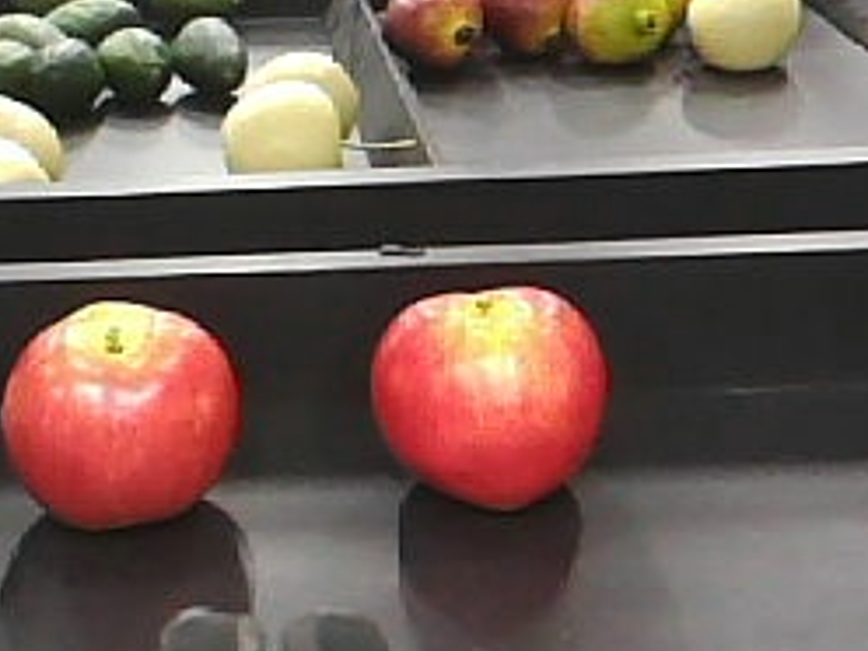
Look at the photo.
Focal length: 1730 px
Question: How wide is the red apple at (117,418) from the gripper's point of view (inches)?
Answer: 3.8 inches

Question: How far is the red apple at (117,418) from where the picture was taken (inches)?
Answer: 26.8 inches

